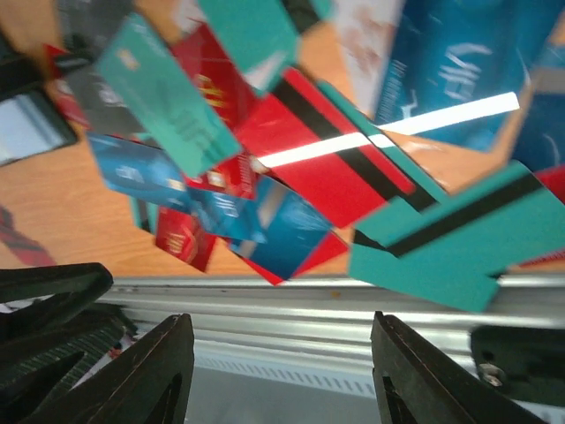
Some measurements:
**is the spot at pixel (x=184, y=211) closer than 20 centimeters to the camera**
Nope.

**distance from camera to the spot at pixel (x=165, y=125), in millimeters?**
211 millimeters.

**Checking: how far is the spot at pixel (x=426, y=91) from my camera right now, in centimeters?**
14.6 centimeters.

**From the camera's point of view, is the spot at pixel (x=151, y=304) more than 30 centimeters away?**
Yep.

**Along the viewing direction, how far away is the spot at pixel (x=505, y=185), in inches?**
6.2 inches.

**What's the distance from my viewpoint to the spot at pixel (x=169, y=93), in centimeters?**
19.4 centimeters.

